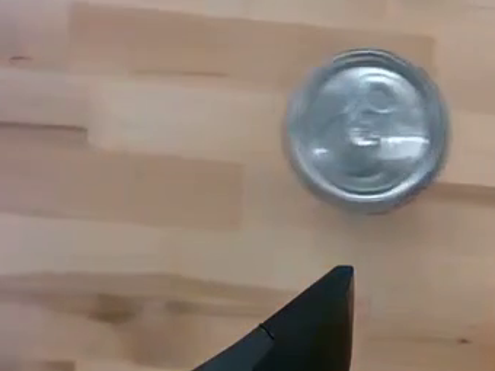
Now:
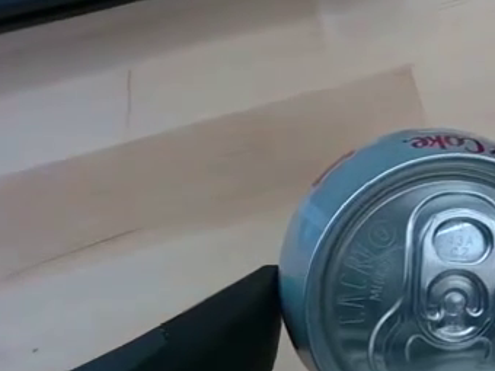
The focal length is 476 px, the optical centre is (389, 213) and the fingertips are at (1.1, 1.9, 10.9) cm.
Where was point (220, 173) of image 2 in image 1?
[288, 59]
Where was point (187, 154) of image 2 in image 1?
[272, 39]
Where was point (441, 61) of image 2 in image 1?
[458, 43]
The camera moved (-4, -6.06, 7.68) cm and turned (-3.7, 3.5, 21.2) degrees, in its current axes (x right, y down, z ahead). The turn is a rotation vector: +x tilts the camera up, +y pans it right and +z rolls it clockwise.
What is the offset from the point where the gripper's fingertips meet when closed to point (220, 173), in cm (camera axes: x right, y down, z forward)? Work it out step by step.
Match in image 1: (288, 59)
Lens distortion: small
Corrected for the turn = (288, 59) rotated by (3.7, -3.5, -21.2) degrees = (198, 77)
Shift in y = 77 - 173 = -96 px
Pixels from centre = 77 - 213 = -136 px
Depth = (focal length × move down - pixels from centre × move ahead) / shift = (476 × (-6.06) - (-136) × 7.68) / (-96) = (-2884.56 - (-1044.48)) / (-96) = -1840.08 / (-96) = 19.2 cm
Right of the camera = (x - centre x) × depth / focal length = (220 - 389) × 19.2 / 476 = -6.8 cm
Down from the camera = (y - centre y) × depth / focal length = (173 - 213) × 19.2 / 476 = -1.6 cm
Offset = (right, down, depth) - fingertips = (-6.8, -1.6, 19.2) - (1.1, 1.9, 10.9) = (-7.9, -3.5, 8.3) cm
Between the fingers? no
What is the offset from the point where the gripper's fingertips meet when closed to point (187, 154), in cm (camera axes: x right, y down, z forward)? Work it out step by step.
Match in image 1: (272, 39)
Lens distortion: small
Corrected for the turn = (272, 39) rotated by (3.7, -3.5, -21.2) degrees = (174, 62)
Shift in y = 62 - 154 = -92 px
Pixels from centre = 62 - 213 = -151 px
Depth = (focal length × move down - pixels from centre × move ahead) / shift = (476 × (-6.06) - (-151) × 7.68) / (-92) = (-2884.56 - (-1159.68)) / (-92) = -1724.88 / (-92) = 18.7 cm
Right of the camera = (x - centre x) × depth / focal length = (187 - 389) × 18.7 / 476 = -7.9 cm
Down from the camera = (y - centre y) × depth / focal length = (154 - 213) × 18.7 / 476 = -2.3 cm
Offset = (right, down, depth) - fingertips = (-7.9, -2.3, 18.7) - (1.1, 1.9, 10.9) = (-9.0, -4.2, 7.8) cm
Between the fingers? no
